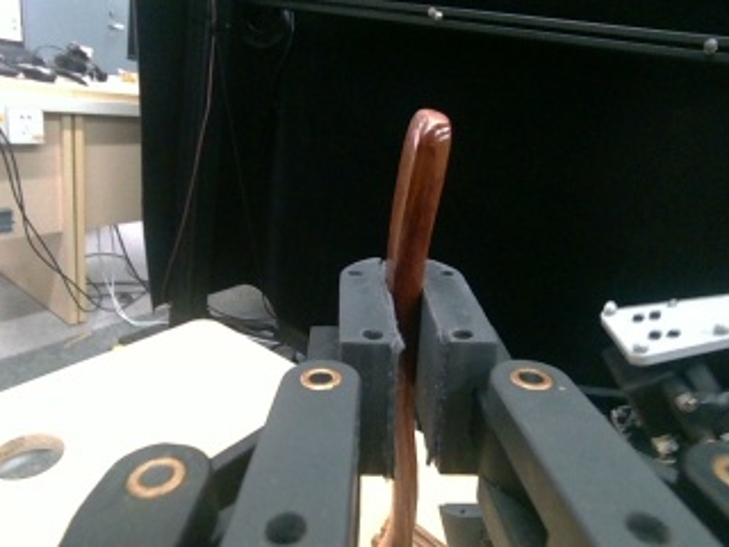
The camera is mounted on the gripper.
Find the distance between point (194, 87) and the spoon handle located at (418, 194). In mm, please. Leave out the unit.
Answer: 1354
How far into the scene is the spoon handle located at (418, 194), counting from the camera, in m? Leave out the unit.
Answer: 0.088
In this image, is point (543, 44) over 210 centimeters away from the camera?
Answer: No.
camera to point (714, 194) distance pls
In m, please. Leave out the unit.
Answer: 0.890
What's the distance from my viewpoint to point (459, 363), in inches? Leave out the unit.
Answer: 3.2
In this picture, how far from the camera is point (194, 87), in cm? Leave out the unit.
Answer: 127.4
